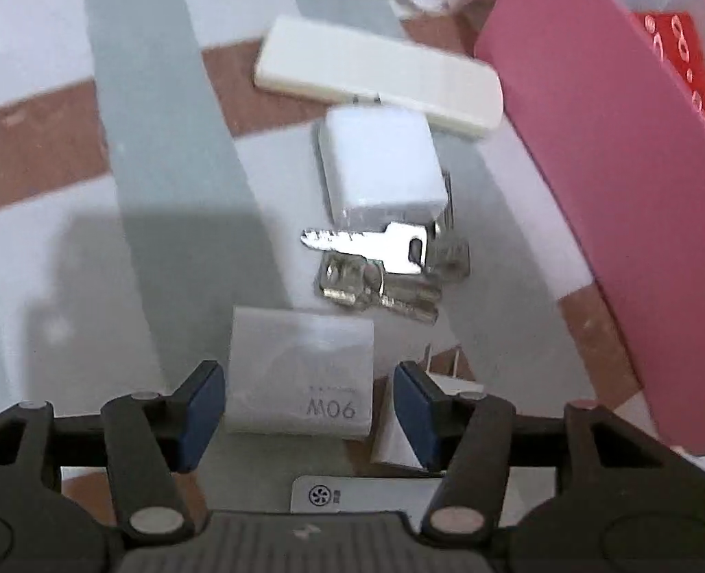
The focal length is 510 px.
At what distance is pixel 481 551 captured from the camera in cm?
6.0

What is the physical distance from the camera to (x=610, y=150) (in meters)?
0.230

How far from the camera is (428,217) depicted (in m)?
0.244

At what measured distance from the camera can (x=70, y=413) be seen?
0.191 meters

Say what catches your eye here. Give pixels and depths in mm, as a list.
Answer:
- striped cloth [23, 173]: 218 mm

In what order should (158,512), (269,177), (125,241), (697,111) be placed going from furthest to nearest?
(269,177), (125,241), (697,111), (158,512)

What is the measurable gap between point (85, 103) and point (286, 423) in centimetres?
19.7

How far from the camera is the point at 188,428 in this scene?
0.105m

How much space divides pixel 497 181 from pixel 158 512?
255 mm

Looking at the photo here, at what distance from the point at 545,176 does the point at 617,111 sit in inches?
2.79

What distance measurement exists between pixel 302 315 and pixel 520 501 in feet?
0.445

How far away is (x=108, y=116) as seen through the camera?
23.7 cm

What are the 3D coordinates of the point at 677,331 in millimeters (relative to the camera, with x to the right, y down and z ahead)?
(166, 25, 222)

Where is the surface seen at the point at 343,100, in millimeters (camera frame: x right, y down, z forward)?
(-3, -99, 263)

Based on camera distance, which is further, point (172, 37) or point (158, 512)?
point (172, 37)

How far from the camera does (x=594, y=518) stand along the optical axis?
0.200 feet

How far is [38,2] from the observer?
0.219 m

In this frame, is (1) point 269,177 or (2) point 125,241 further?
(1) point 269,177
